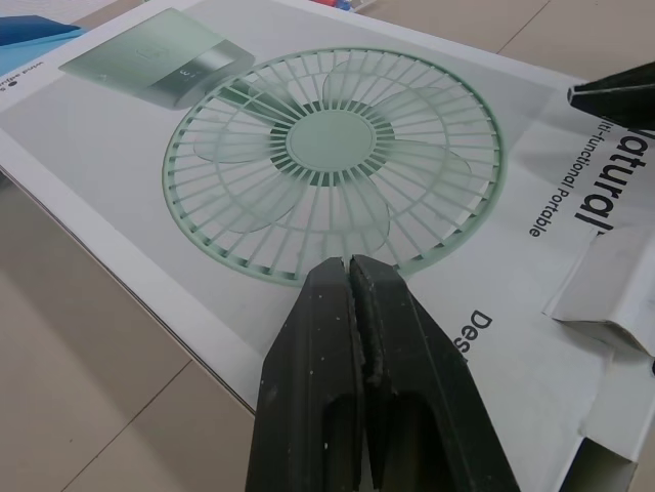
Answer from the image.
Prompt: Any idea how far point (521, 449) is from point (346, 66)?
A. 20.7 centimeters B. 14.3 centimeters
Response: B. 14.3 centimeters

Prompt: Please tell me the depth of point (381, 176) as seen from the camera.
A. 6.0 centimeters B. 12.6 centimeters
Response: B. 12.6 centimeters

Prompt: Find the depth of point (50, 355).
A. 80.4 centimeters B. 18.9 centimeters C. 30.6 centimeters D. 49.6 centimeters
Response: B. 18.9 centimeters

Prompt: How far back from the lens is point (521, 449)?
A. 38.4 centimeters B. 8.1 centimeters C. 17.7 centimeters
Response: B. 8.1 centimeters

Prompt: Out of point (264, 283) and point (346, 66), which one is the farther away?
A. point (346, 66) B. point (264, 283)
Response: A. point (346, 66)

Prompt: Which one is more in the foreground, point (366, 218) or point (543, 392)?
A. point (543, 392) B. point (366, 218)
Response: A. point (543, 392)

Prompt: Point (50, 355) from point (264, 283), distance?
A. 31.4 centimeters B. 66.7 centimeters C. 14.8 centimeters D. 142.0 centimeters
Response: C. 14.8 centimeters

